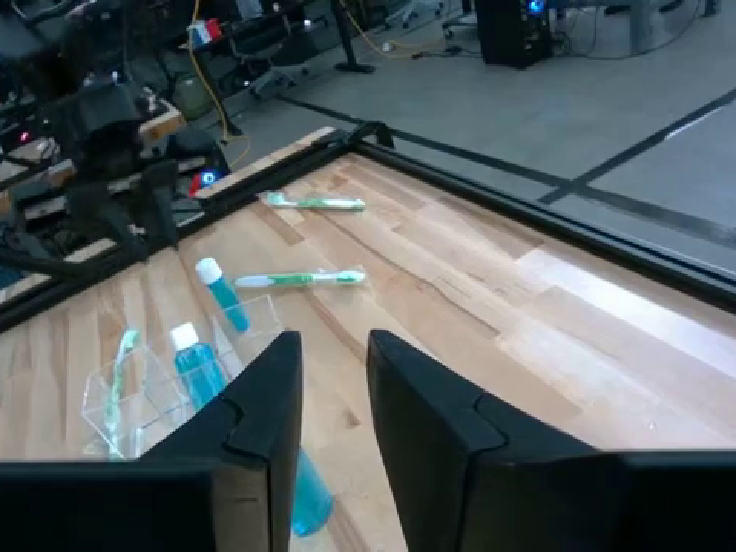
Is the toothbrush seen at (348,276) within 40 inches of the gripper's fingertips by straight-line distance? yes
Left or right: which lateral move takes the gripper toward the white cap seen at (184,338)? left
